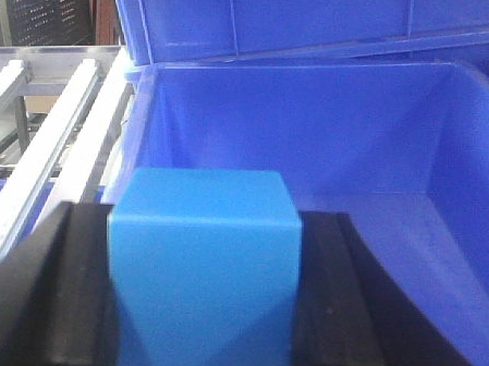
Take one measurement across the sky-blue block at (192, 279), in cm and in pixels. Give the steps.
Physical span: about 3.3 cm
Opposite edges: (114, 279), (297, 281)
Span in pixels = sqrt((297 - 114)^2 + (281 - 279)^2) = 183 px
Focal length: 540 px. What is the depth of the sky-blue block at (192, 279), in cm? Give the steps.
Distance from the camera = focal length * physical span / span in pixels = 540 * 3.3 / 183 = 9.7 cm
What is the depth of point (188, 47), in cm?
60.7
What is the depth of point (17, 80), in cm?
102.1
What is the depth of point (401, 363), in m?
0.072
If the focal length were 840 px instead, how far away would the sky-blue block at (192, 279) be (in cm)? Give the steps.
Distance from the camera = focal length * physical span / span in pixels = 840 * 3.3 / 183 = 15.1 cm
